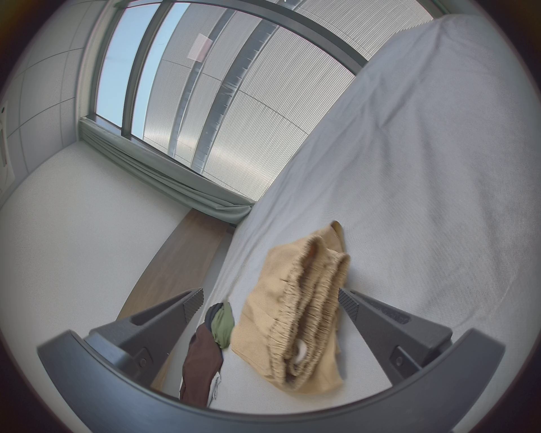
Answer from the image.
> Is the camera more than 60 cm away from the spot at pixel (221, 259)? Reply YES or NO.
YES
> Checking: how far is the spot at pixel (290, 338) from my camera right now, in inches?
Roughly 4.5 in
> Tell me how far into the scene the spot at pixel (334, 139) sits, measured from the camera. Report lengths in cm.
Roughly 41.9 cm
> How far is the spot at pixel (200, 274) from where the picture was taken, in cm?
Roughly 96.4 cm
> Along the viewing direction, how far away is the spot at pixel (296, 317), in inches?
Roughly 4.9 in
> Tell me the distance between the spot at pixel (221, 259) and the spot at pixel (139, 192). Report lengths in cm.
Roughly 103.9 cm
